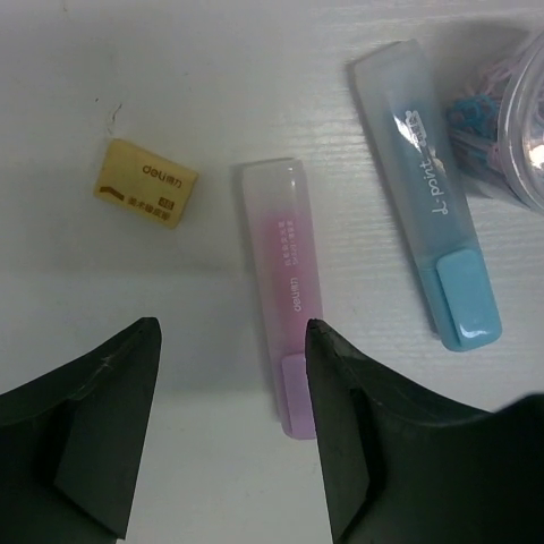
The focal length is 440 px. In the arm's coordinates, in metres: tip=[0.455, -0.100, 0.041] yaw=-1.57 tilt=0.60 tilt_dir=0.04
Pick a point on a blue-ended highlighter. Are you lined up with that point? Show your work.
Blue-ended highlighter: at (397, 95)
Where the gripper would land, going straight down: (236, 292)
Error right in the image ≈ 0.056 m
Error up in the image ≈ 0.074 m
Image right, in the arm's axes = (cos(yaw), sin(yaw)) = (cos(-1.57), sin(-1.57)) = (0.001, -1.000)
Image up, in the arm's axes = (-sin(yaw), cos(yaw)) = (1.000, 0.001)
Move = error right · image right + error up · image up = 0.056 · (0.001, -1.000) + 0.074 · (1.000, 0.001) = (0.074, -0.056) m
Goal = tip + move = (0.455, -0.100) + (0.074, -0.056) = (0.529, -0.156) m
Length of the move = √(0.074² + (-0.056)²) = 0.093 m
Lined up (within 0.02 m)? 0.093 ≥ 0.02, so no
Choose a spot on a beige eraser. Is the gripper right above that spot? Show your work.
Beige eraser: at (143, 181)
Where the gripper would land, going straight down: (236, 292)
Error right in the image ≈ -0.032 m
Error up in the image ≈ 0.046 m
Image right, in the arm's axes = (cos(yaw), sin(yaw)) = (cos(-1.57), sin(-1.57)) = (0.001, -1.000)
Image up, in the arm's axes = (-sin(yaw), cos(yaw)) = (1.000, 0.001)
Move = error right · image right + error up · image up = -0.032 · (0.001, -1.000) + 0.046 · (1.000, 0.001) = (0.046, 0.032) m
Goal = tip + move = (0.455, -0.100) + (0.046, 0.032) = (0.501, -0.068) m
Length of the move = √(0.046² + 0.032²) = 0.056 m
Lined up (within 0.02 m)? 0.056 ≥ 0.02, so no
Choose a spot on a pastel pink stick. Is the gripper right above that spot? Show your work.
Pastel pink stick: at (273, 186)
Where the gripper would land, going straight down: (236, 292)
Error right in the image ≈ 0.015 m
Error up in the image ≈ 0.044 m
Image right, in the arm's axes = (cos(yaw), sin(yaw)) = (cos(-1.57), sin(-1.57)) = (0.001, -1.000)
Image up, in the arm's axes = (-sin(yaw), cos(yaw)) = (1.000, 0.001)
Move = error right · image right + error up · image up = 0.015 · (0.001, -1.000) + 0.044 · (1.000, 0.001) = (0.044, -0.015) m
Goal = tip + move = (0.455, -0.100) + (0.044, -0.015) = (0.499, -0.115) m
Length of the move = √(0.044² + (-0.015)²) = 0.046 m
Lined up (within 0.02 m)? 0.046 ≥ 0.02, so no
